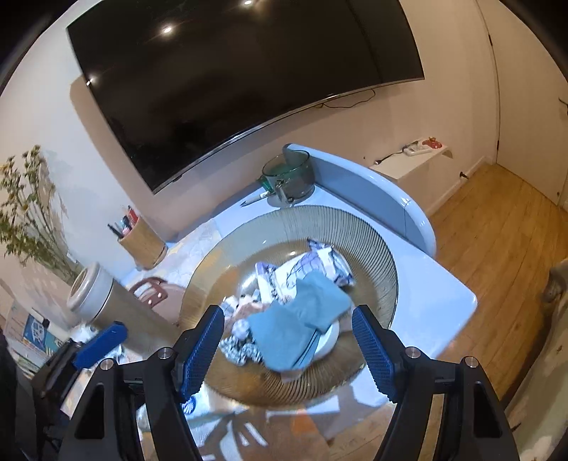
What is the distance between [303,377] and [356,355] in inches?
2.44

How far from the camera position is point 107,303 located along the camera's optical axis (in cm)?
16.8

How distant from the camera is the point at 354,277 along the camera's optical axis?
27.0cm

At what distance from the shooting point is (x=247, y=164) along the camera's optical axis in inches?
22.00

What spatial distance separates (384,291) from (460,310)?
0.115 meters

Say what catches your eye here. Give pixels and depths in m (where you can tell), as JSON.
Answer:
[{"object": "beige lidded canister", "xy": [96, 301]}, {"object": "blue cloth", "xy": [298, 315], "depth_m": 0.206}, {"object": "white printed packet", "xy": [319, 259], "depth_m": 0.267}, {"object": "glass mug", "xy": [291, 173]}, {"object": "pen holder", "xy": [142, 237], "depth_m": 0.450}, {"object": "ribbed glass bowl", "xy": [369, 248]}]

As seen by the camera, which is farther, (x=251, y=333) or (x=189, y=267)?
(x=189, y=267)

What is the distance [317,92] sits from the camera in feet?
1.381

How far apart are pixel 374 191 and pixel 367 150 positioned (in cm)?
51.0

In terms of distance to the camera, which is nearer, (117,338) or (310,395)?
(117,338)

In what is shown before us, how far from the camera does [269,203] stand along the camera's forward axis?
19.38 inches

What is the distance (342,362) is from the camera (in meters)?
0.202

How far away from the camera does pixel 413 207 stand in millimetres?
266

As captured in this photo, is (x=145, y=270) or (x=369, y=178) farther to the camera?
(x=145, y=270)

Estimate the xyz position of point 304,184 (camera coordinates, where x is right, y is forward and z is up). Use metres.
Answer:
(0.036, 0.432, 0.136)

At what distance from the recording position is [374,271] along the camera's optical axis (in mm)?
243

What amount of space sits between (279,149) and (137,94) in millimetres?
408

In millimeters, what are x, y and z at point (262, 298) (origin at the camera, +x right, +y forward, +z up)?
(-32, 291, -64)
